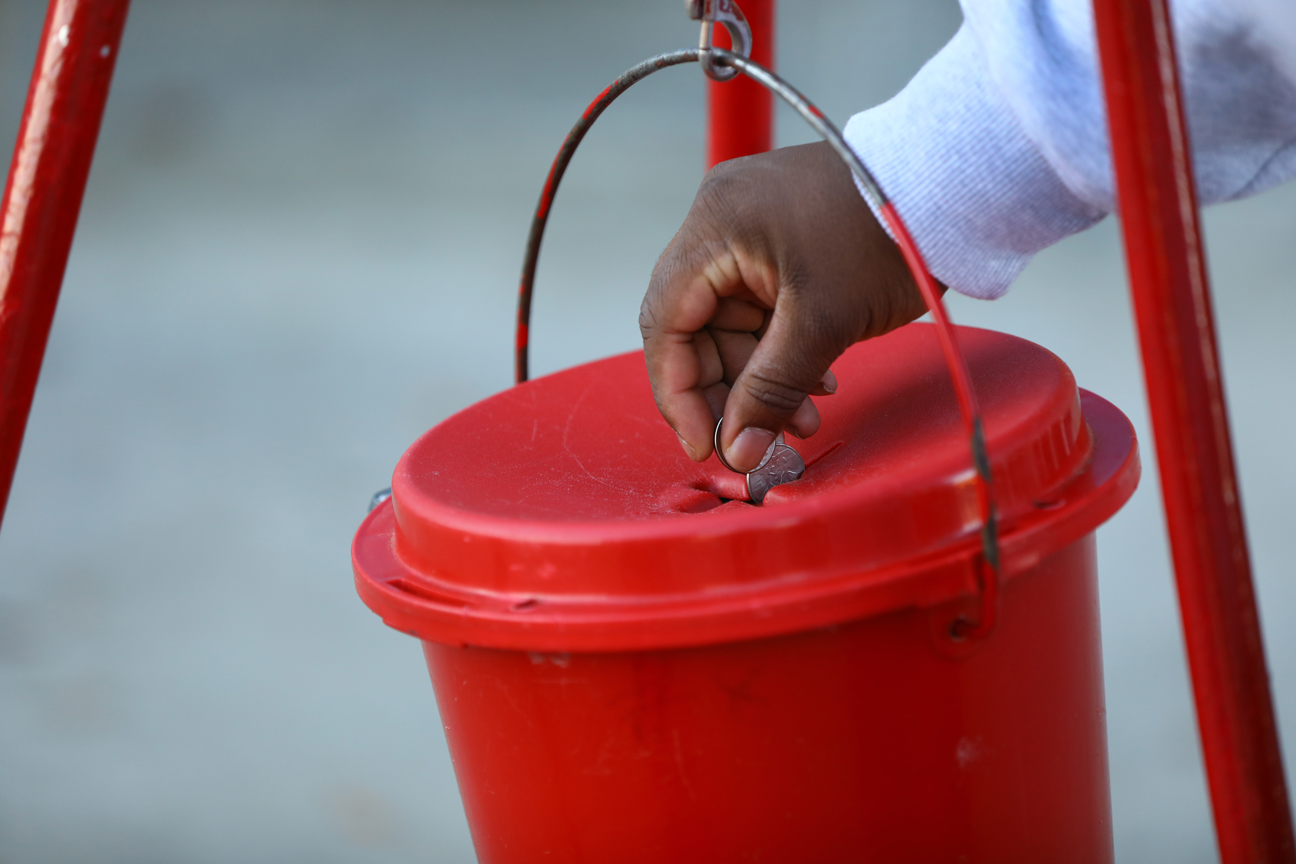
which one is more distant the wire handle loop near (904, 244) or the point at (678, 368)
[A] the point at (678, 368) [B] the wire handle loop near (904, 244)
[A] the point at (678, 368)
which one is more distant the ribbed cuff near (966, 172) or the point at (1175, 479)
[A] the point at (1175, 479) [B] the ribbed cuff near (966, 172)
[B] the ribbed cuff near (966, 172)
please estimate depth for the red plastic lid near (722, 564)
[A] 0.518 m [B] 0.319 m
[A] 0.518 m
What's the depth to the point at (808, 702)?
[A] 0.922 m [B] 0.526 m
[B] 0.526 m
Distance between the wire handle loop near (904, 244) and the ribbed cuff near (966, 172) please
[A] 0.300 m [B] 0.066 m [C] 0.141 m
[B] 0.066 m
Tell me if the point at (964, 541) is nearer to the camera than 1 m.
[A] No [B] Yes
[B] Yes
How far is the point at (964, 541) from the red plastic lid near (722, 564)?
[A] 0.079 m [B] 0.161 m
[A] 0.079 m
